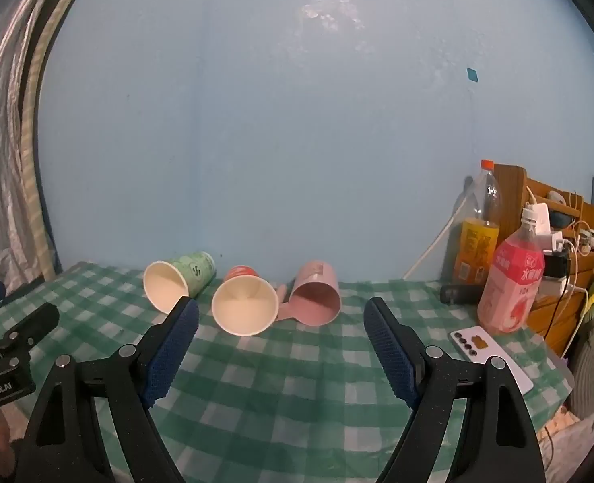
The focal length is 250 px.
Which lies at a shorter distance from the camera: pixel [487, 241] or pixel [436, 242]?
pixel [487, 241]

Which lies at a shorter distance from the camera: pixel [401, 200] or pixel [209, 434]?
pixel [209, 434]

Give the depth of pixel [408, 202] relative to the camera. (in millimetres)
around 443 millimetres

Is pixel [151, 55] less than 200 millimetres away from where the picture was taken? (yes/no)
no

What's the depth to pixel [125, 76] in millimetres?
around 356 millimetres

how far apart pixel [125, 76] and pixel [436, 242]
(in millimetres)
around 761 millimetres

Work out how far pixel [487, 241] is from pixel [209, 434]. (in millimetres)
around 512 millimetres

